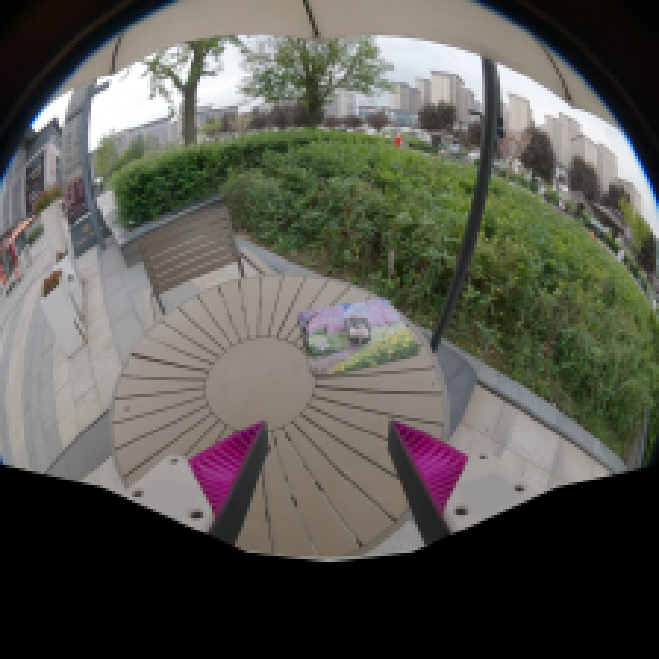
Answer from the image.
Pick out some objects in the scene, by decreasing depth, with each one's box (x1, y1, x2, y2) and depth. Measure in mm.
green hedge: [109, 129, 377, 229]; 2296 mm
brown slatted chair: [138, 200, 244, 315]; 1045 mm
colorful floral placemat: [297, 297, 421, 374]; 636 mm

